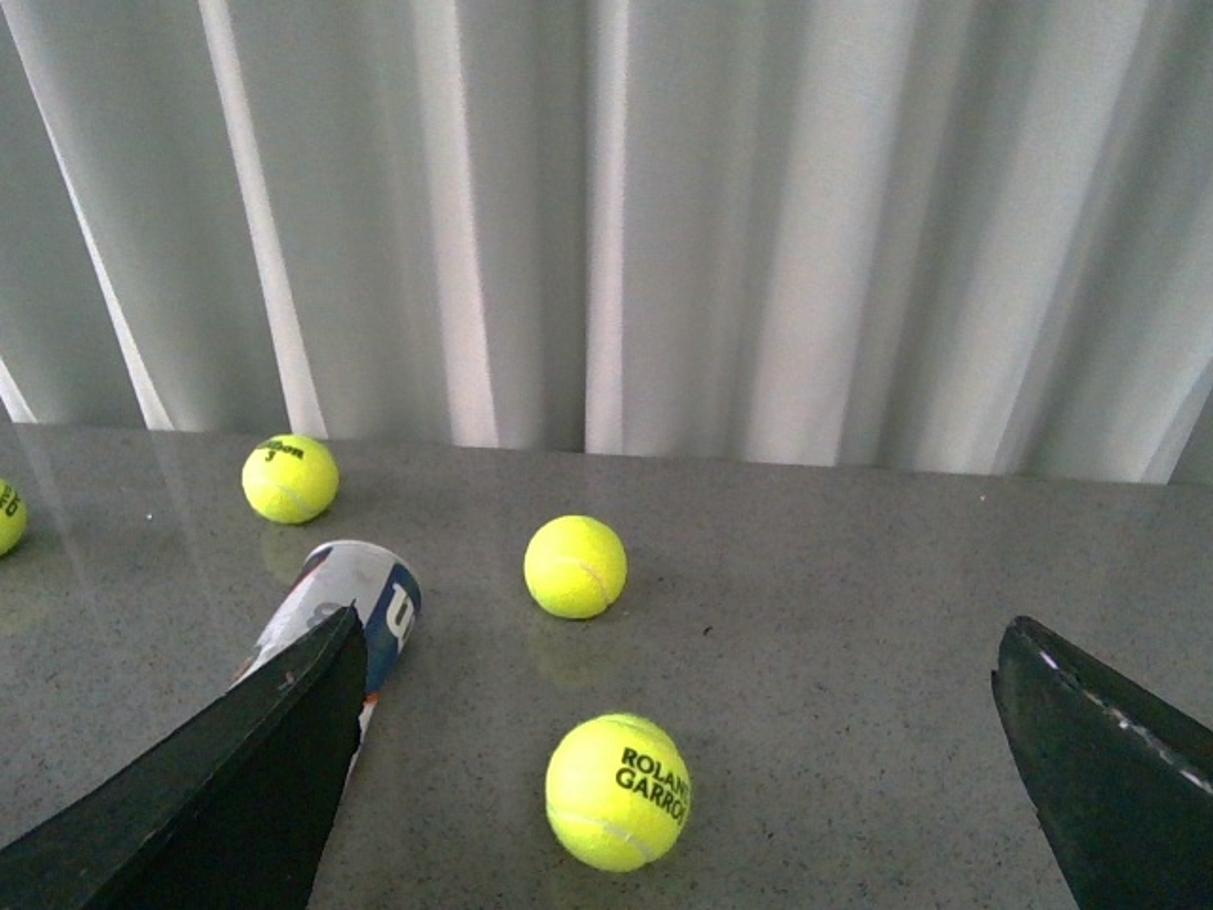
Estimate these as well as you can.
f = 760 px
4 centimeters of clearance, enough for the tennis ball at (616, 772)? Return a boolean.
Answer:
false
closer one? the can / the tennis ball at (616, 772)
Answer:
the tennis ball
